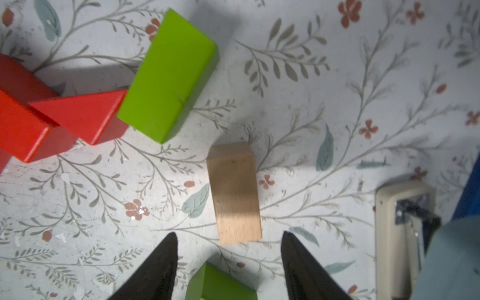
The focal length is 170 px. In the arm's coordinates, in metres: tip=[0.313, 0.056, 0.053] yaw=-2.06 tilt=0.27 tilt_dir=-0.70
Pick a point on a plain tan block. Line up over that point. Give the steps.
Plain tan block: pixel (235, 193)
Going straight down, the gripper lands at: (232, 222)
Offset right in the image ≈ 0.002 m
Offset up in the image ≈ 0.020 m
Image right, in the arm's axes = (cos(yaw), sin(yaw)) = (cos(-2.06), sin(-2.06)) = (-0.470, -0.883)
Image up, in the arm's axes = (-sin(yaw), cos(yaw)) = (0.883, -0.470)
Move = offset right · image right + offset up · image up = 0.002 · (-0.470, -0.883) + 0.020 · (0.883, -0.470) = (0.017, -0.011) m
Target = tip + move = (0.313, 0.056) + (0.017, -0.011) = (0.330, 0.045) m
Distance to move = √(0.017² + (-0.011)²) = 0.02025 m
Lined up before moving (within 0.02 m)? 0.02025 ≥ 0.02, so no
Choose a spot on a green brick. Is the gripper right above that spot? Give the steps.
Green brick: pixel (169, 75)
Going straight down, the gripper lands at: (232, 222)
Offset right in the image ≈ -0.034 m
Offset up in the image ≈ 0.086 m
Image right, in the arm's axes = (cos(yaw), sin(yaw)) = (cos(-2.06), sin(-2.06)) = (-0.470, -0.883)
Image up, in the arm's axes = (-sin(yaw), cos(yaw)) = (0.883, -0.470)
Move = offset right · image right + offset up · image up = -0.034 · (-0.470, -0.883) + 0.086 · (0.883, -0.470) = (0.092, -0.010) m
Target = tip + move = (0.313, 0.056) + (0.092, -0.010) = (0.405, 0.046) m
Distance to move = √(0.092² + (-0.010)²) = 0.093 m
Lined up (within 0.02 m)? 0.093 ≥ 0.02, so no
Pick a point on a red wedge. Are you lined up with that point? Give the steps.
Red wedge: pixel (83, 114)
Going straight down, the gripper lands at: (232, 222)
Offset right in the image ≈ -0.084 m
Offset up in the image ≈ 0.066 m
Image right, in the arm's axes = (cos(yaw), sin(yaw)) = (cos(-2.06), sin(-2.06)) = (-0.470, -0.883)
Image up, in the arm's axes = (-sin(yaw), cos(yaw)) = (0.883, -0.470)
Move = offset right · image right + offset up · image up = -0.084 · (-0.470, -0.883) + 0.066 · (0.883, -0.470) = (0.098, 0.043) m
Target = tip + move = (0.313, 0.056) + (0.098, 0.043) = (0.411, 0.099) m
Distance to move = √(0.098² + 0.043²) = 0.107 m
Lined up (within 0.02 m)? 0.107 ≥ 0.02, so no
